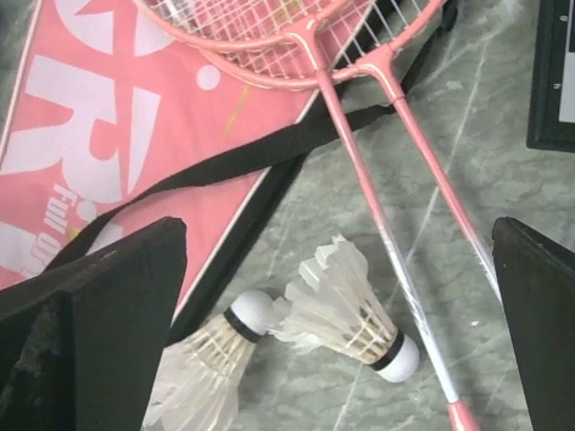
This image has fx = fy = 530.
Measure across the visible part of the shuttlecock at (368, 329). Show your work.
Actual size: about 8.5 cm
Opposite edges: (298, 279), (417, 363)
Apparent size = sqrt((417 - 298)^2 + (363 - 279)^2) = 146 px
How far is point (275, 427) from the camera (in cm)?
32.5
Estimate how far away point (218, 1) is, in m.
0.32
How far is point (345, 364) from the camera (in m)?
0.32
